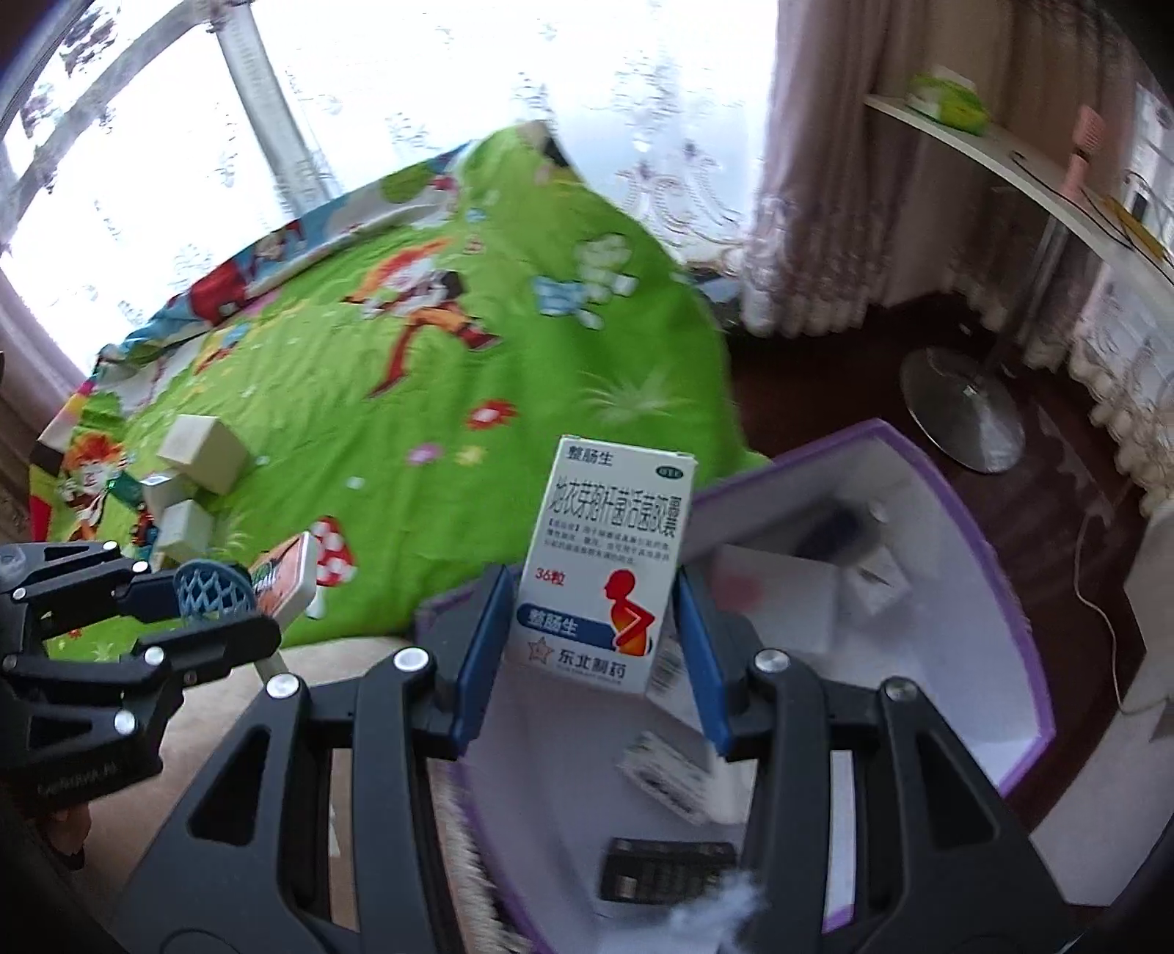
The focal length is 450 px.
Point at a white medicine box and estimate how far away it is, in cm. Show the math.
Pixel: (613, 565)
Edges: (573, 679), (630, 445)
Apparent size = √((630 - 573)² + (679 - 445)²) = 241 px
True size ≈ 6.6 cm
Distance from the camera = focal length × true size / apparent size = 450 × 6.6 / 241 = 12.3 cm
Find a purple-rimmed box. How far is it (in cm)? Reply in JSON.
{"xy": [970, 533], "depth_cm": 19.5}
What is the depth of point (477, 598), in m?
0.102
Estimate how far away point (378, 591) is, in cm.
23.4
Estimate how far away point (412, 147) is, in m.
0.544
